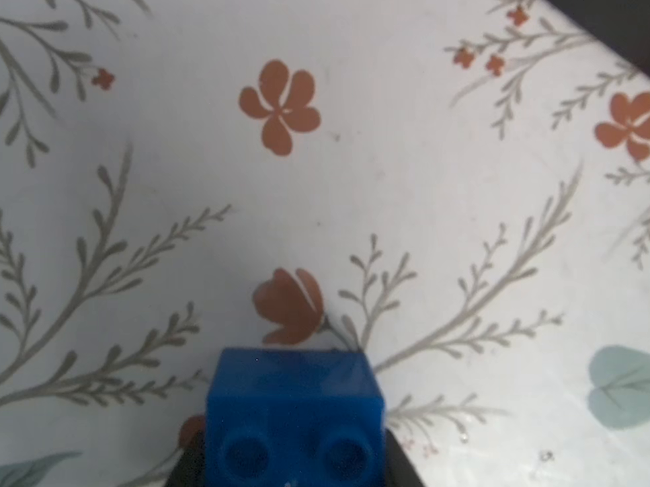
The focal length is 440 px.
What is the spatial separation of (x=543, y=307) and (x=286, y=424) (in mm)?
61

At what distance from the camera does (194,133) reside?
8.9cm

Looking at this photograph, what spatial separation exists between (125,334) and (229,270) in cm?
2.6

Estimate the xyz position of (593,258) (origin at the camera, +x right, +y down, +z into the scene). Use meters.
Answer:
(0.058, 0.002, 0.103)

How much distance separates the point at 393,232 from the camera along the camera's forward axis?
0.097 metres

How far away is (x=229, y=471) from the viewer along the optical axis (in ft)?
0.259

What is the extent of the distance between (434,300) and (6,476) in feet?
0.331

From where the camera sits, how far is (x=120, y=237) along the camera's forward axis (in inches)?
3.58

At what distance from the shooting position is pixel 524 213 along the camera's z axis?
9.9 cm

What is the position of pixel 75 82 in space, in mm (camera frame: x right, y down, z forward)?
(-52, -31, 85)

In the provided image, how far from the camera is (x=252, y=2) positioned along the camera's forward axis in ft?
0.281

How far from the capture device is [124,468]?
10.0 centimetres

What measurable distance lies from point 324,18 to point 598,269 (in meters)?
0.078

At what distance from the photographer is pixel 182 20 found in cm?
8.5

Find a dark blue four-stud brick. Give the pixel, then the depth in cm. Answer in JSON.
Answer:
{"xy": [296, 421], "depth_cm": 8.1}
